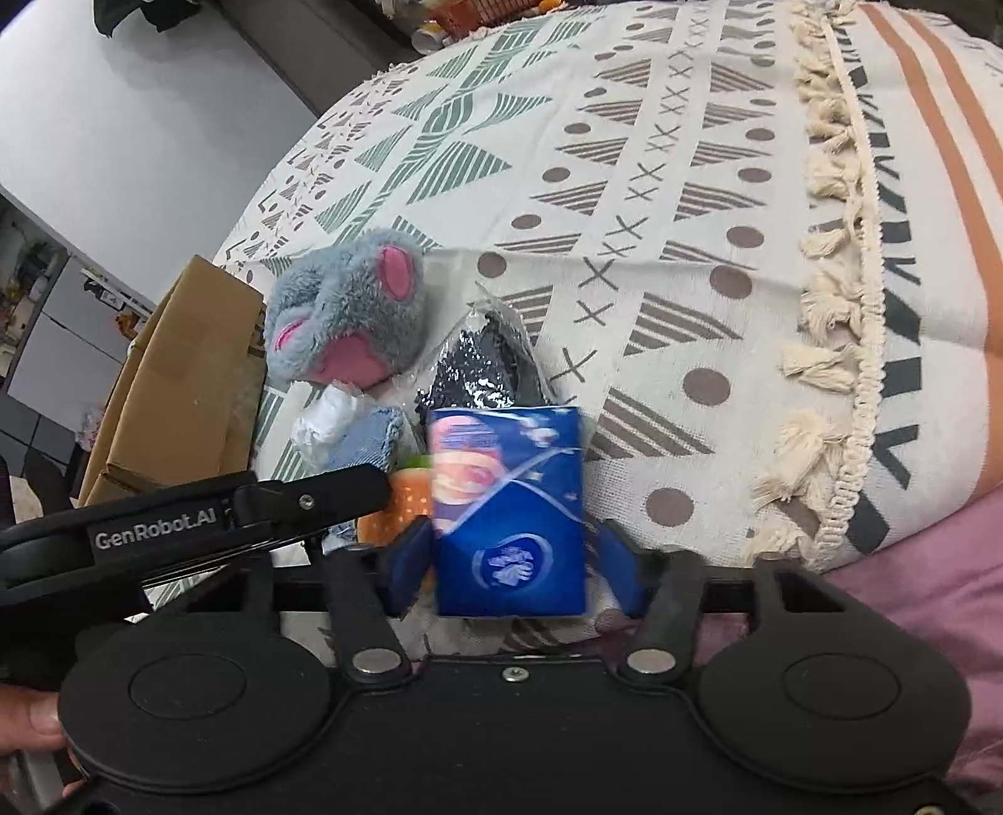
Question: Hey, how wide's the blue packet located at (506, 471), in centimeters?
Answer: 4.4 centimeters

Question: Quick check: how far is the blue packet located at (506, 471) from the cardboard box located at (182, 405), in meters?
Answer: 0.237 meters

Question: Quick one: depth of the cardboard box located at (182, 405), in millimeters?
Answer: 243 millimeters

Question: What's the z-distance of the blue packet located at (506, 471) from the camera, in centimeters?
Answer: 13.6 centimeters

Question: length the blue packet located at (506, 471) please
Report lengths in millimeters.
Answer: 62 millimeters

